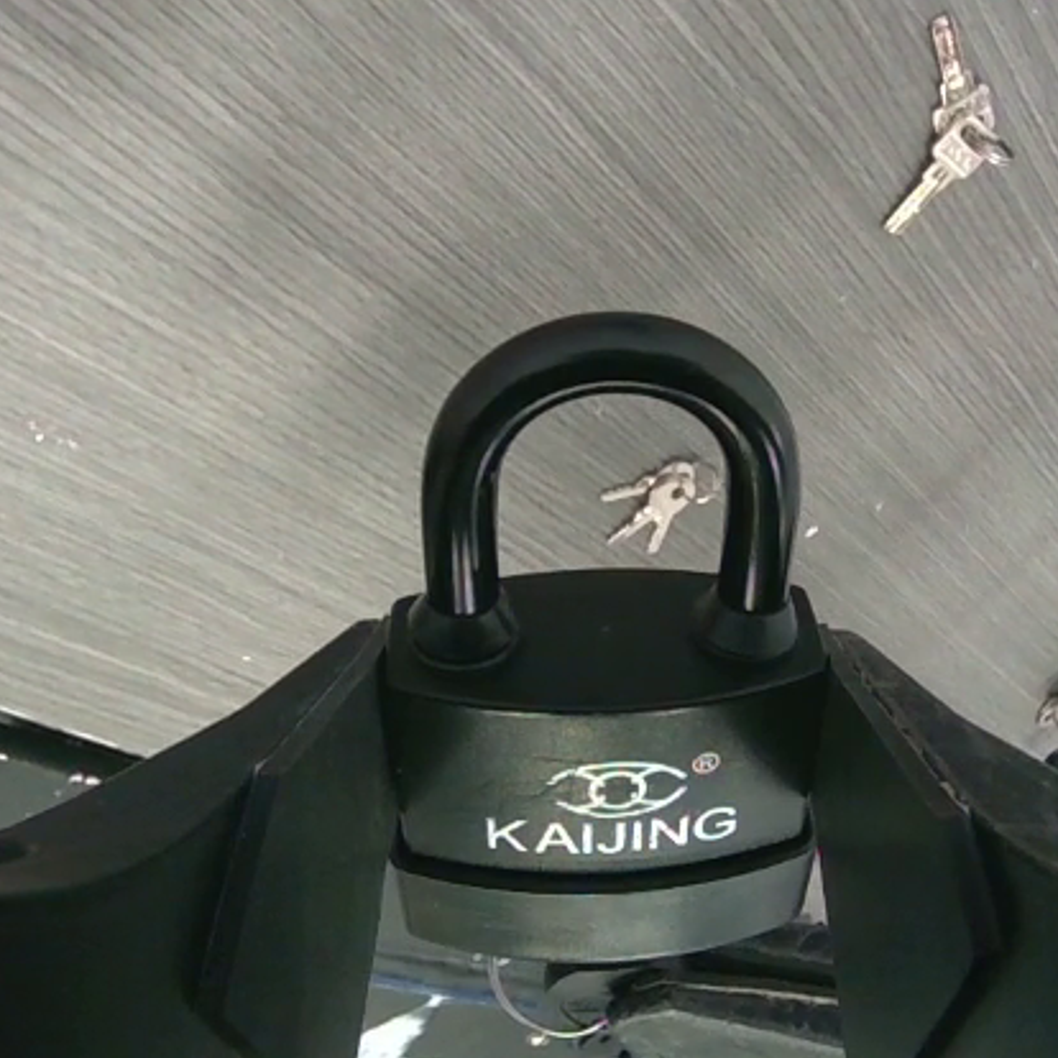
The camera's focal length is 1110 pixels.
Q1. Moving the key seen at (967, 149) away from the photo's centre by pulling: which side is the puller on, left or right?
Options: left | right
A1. right

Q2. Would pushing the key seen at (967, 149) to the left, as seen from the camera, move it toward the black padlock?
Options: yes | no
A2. yes

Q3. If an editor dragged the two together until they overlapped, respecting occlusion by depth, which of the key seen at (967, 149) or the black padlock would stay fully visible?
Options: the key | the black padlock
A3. the black padlock

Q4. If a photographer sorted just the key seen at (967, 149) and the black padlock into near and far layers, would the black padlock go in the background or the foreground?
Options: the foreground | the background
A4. the foreground

